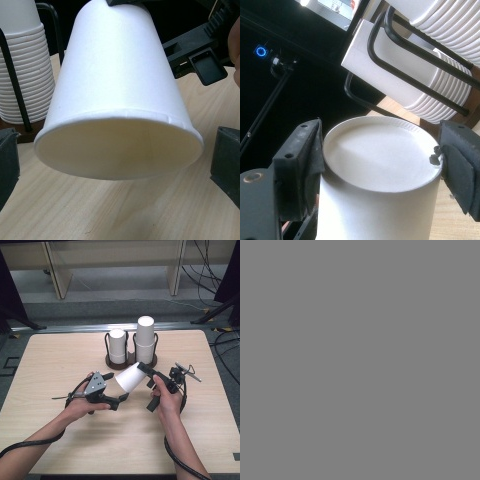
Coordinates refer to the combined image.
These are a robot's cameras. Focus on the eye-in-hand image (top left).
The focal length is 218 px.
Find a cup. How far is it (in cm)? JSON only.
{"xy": [116, 90], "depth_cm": 7.9}
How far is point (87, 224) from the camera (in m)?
0.157
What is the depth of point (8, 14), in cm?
19.3
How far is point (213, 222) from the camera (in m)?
0.152
